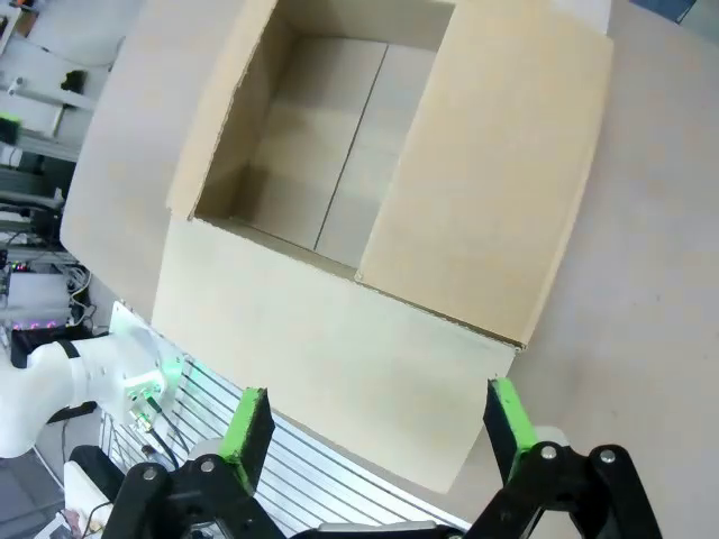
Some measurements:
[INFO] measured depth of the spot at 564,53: 229 mm
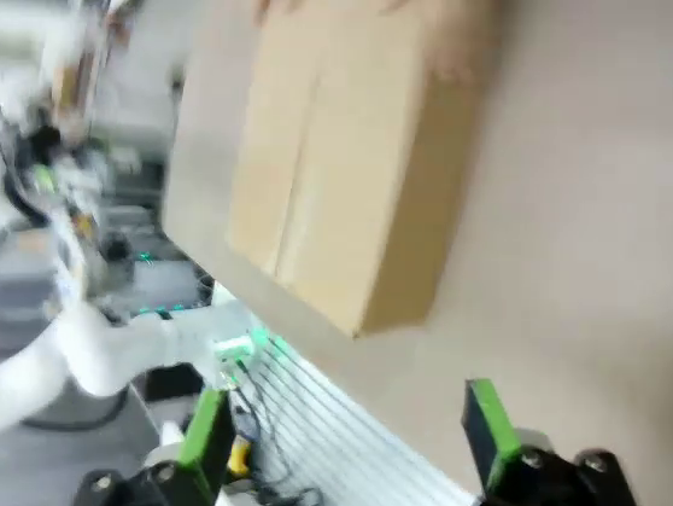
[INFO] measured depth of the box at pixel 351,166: 374 mm
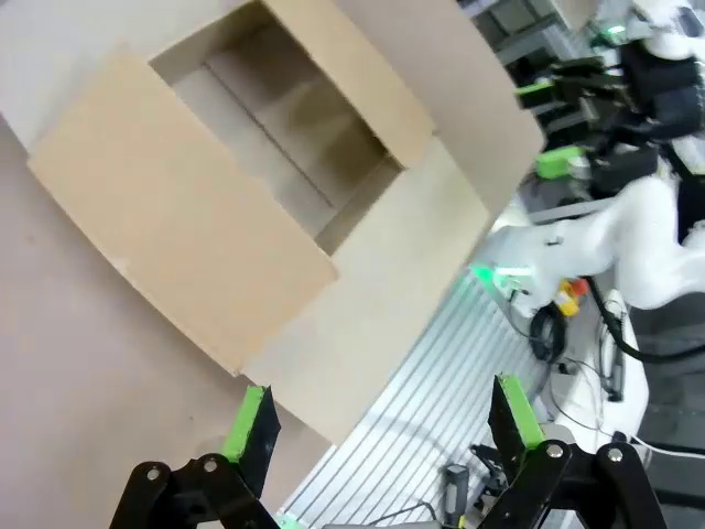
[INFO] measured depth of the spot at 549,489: 78 mm
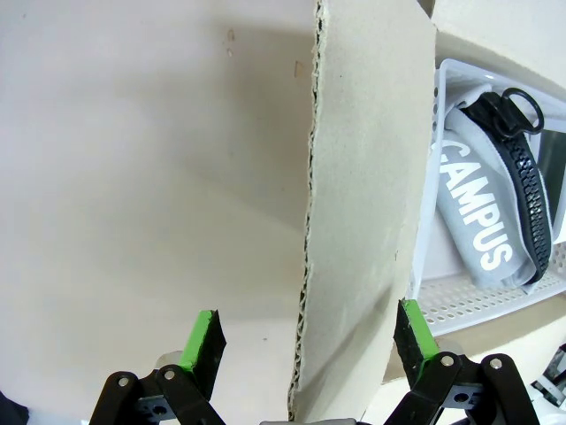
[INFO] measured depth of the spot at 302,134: 273 mm
